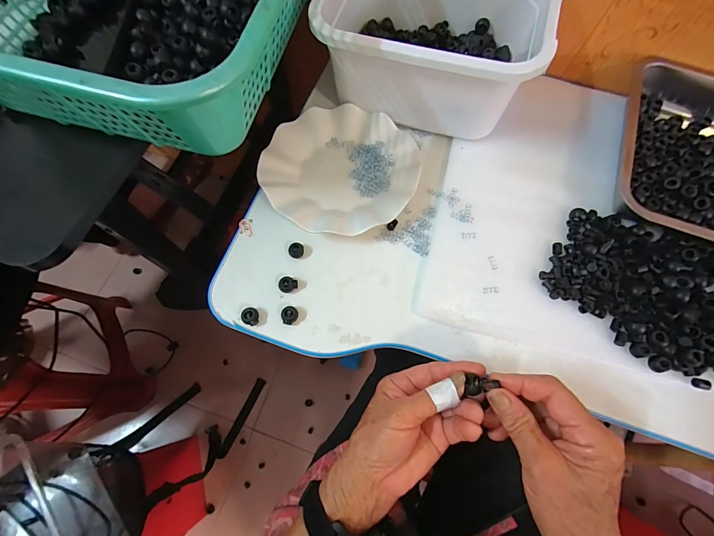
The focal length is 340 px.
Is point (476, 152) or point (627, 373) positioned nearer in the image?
point (627, 373)

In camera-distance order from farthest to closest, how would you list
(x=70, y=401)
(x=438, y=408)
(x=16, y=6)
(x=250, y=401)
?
(x=250, y=401), (x=70, y=401), (x=16, y=6), (x=438, y=408)

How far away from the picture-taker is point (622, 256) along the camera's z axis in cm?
37.7

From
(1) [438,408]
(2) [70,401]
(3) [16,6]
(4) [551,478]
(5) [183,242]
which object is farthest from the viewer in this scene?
(2) [70,401]

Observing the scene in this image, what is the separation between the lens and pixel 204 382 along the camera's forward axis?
95.0 centimetres

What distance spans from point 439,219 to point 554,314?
0.533 ft

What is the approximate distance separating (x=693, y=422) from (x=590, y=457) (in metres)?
0.218

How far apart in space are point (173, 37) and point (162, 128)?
0.122 meters

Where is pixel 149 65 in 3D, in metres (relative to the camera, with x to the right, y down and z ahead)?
(-0.190, -0.185, 0.307)

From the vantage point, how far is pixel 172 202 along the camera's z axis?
0.497 metres

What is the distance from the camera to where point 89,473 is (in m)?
0.579

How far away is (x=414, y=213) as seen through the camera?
16.06 inches

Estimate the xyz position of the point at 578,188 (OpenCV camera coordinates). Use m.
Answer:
(0.275, -0.098, 0.417)

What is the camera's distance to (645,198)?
401 mm

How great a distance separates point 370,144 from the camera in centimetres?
43.0

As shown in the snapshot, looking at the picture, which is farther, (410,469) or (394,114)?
(394,114)

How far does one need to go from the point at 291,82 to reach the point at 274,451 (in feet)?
2.874

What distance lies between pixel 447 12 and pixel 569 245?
1.140 feet

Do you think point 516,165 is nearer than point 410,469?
No

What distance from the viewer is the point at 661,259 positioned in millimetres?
369

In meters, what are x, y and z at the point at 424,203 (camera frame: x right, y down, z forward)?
(0.083, -0.079, 0.414)

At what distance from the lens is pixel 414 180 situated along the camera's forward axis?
15.57 inches

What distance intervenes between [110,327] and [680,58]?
1.213 meters
